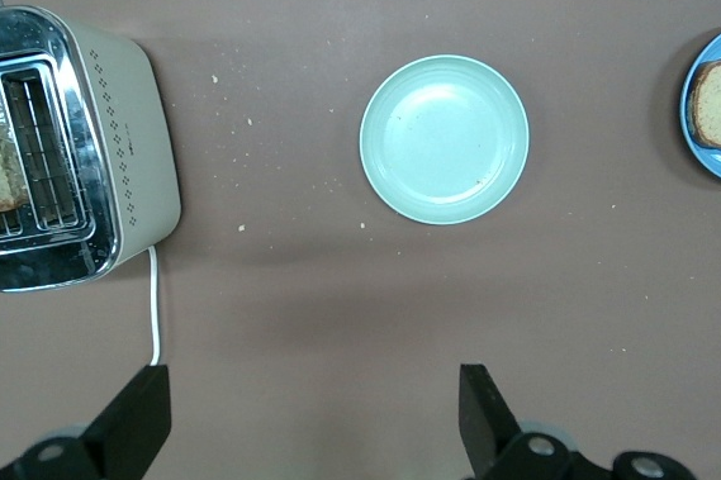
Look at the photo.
Width of the pale green plate near (445, 139) greater than 40 cm? Return JSON.
Answer: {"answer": false}
I want to know how far the blue plate near (720, 165) is from the camera. Report lengths in centimeters. Return JSON.
Answer: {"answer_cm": 58.5}
Identify whichever of the pale green plate near (445, 139) and the toaster near (52, 153) lies farther from the camera. Return JSON.
Answer: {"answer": "pale green plate"}
